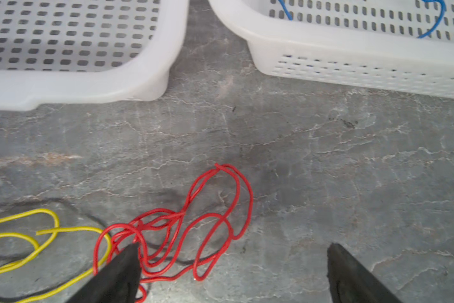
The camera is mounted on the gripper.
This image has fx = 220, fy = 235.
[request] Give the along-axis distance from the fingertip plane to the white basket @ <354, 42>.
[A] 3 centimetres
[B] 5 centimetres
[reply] B
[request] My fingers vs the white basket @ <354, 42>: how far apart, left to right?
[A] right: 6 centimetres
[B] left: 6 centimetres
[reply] A
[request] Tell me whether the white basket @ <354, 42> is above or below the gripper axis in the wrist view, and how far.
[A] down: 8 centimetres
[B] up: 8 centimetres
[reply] B
